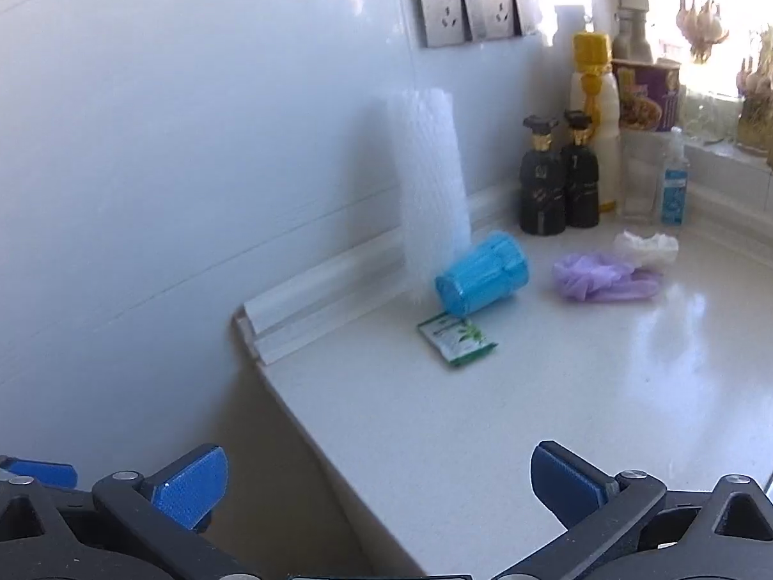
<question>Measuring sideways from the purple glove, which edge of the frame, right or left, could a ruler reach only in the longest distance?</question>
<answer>left</answer>
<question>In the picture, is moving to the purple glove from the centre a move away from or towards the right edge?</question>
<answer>towards</answer>
